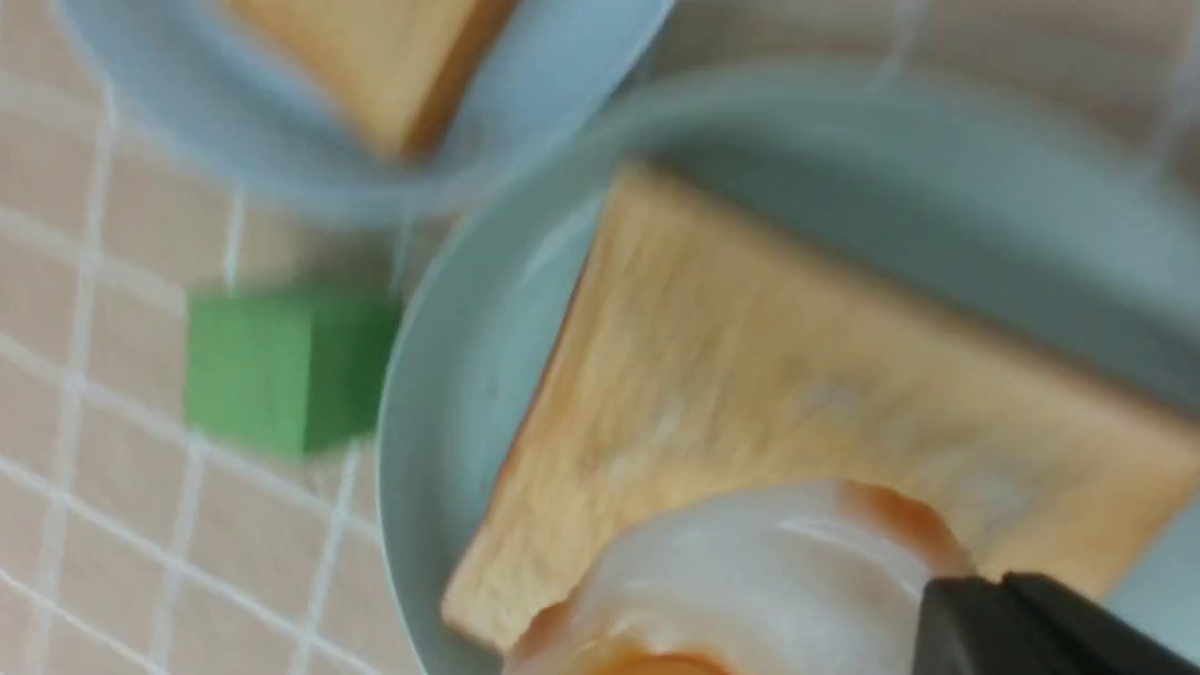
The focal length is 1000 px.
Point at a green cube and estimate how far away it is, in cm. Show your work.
Position in the image: (283, 368)
Opposite edges: (185, 364), (384, 373)
Size in pixels = sqrt((384 - 185)^2 + (373 - 364)^2) = 199 px
Physical size ≈ 4.6 cm
Distance from the camera = focal length * physical size / size in pixels = 1000 * 4.6 / 199 = 23.1 cm
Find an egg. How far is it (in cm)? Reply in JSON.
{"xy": [728, 638], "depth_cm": 12.7}
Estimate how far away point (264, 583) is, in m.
0.29
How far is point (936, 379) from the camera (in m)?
0.18
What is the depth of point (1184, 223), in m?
0.17
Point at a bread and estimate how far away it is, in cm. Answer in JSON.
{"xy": [805, 397], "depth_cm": 19.3}
